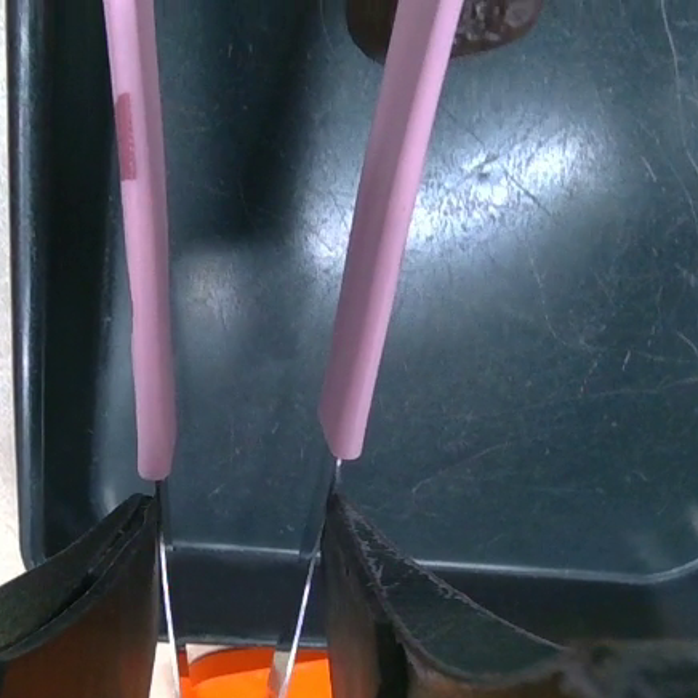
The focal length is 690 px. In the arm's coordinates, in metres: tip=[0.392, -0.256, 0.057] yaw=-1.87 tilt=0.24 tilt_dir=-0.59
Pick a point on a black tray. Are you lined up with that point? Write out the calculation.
Black tray: pixel (657, 436)
Spot straight below the gripper: (238, 399)
Offset right in the image ≈ 0.121 m
Offset up in the image ≈ -0.019 m
Image right, in the arm's axes = (cos(yaw), sin(yaw)) = (cos(-1.87), sin(-1.87)) = (-0.295, -0.956)
Image up, in the arm's axes = (-sin(yaw), cos(yaw)) = (0.956, -0.295)
Move = offset right × image right + offset up × image up = 0.121 × (-0.295, -0.956) + (-0.019) × (0.956, -0.295) = (-0.054, -0.110) m
Target = tip + move = (0.392, -0.256) + (-0.054, -0.110) = (0.338, -0.366) m
Distance to move = √((-0.054)² + (-0.110)²) = 0.123 m
Lined up (within 0.02 m)? 0.123 ≥ 0.02, so no
